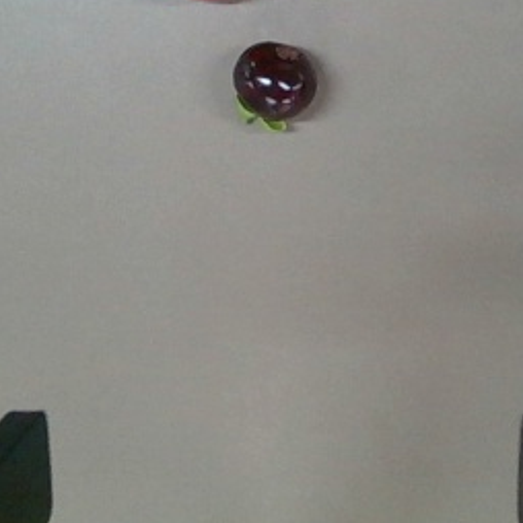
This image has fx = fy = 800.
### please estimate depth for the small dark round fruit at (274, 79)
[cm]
57.1 centimetres

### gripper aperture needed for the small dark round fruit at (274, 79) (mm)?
60 millimetres

